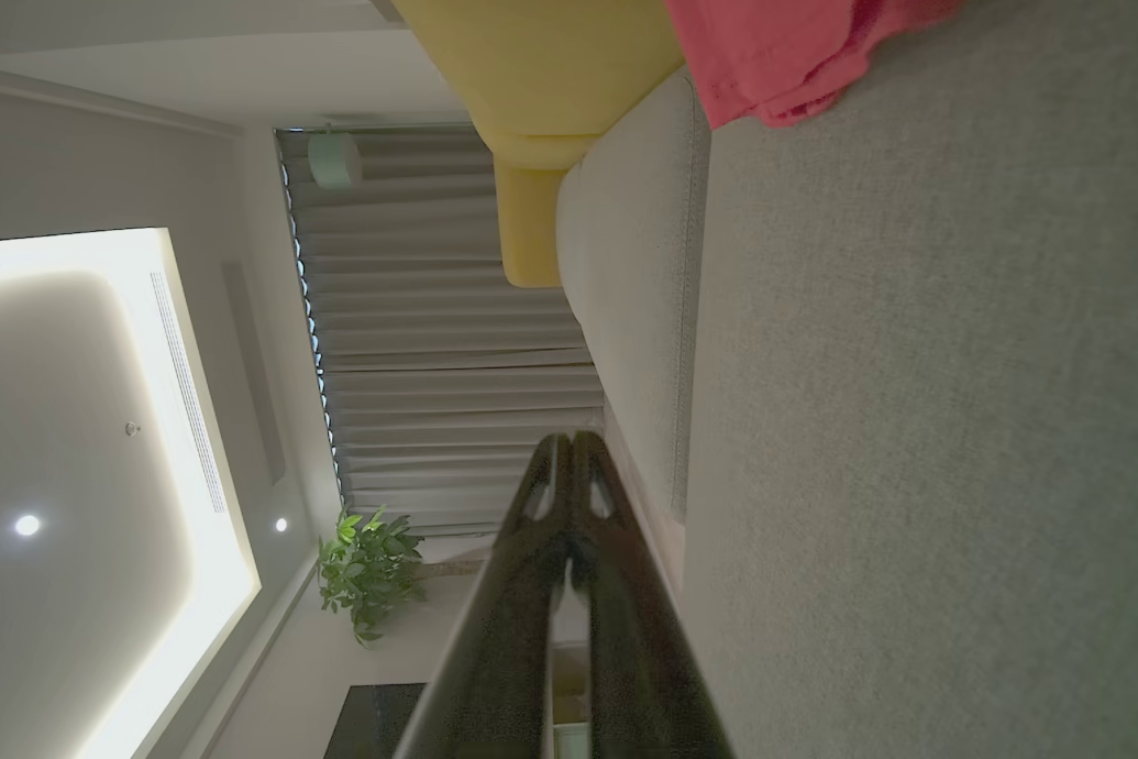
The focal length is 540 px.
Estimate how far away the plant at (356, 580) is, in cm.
331.6
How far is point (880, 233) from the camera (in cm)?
17.0
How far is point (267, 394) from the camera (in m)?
3.661
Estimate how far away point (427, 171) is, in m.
3.436
